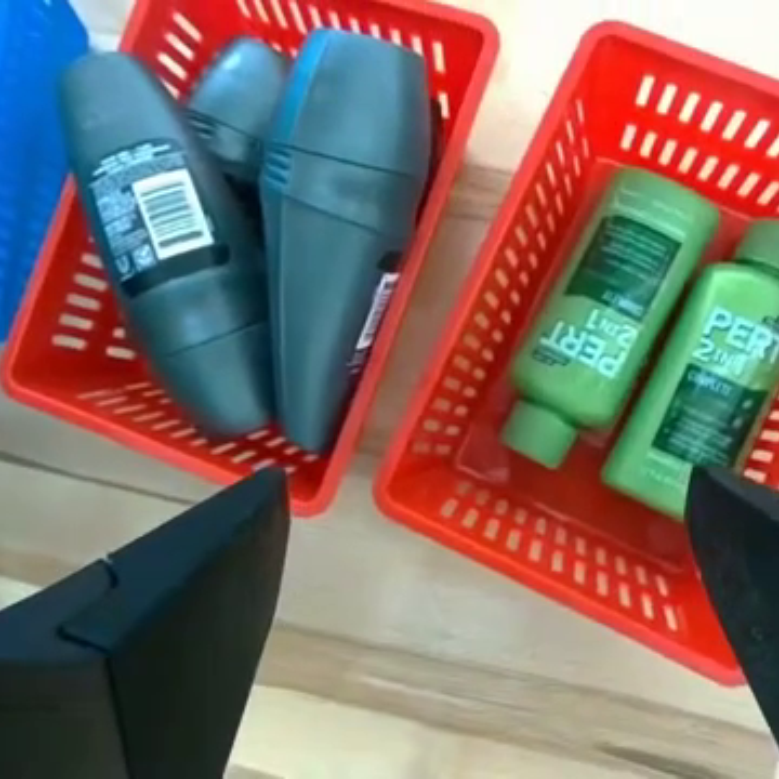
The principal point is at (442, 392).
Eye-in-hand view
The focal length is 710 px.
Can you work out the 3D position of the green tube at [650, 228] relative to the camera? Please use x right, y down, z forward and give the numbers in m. (0.067, -0.049, 0.220)
